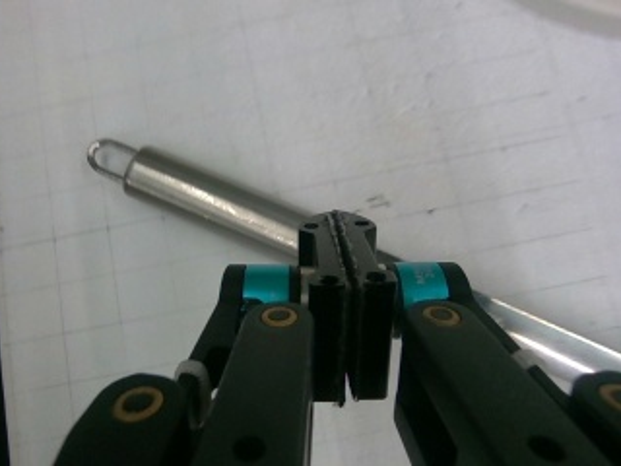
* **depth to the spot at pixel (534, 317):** 0.17 m.
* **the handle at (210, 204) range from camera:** 0.17 m.
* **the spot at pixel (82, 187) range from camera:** 0.17 m.
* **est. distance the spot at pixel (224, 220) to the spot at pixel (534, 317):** 0.13 m.
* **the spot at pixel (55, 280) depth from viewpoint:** 0.17 m.
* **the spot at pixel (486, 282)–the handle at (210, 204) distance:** 0.11 m.
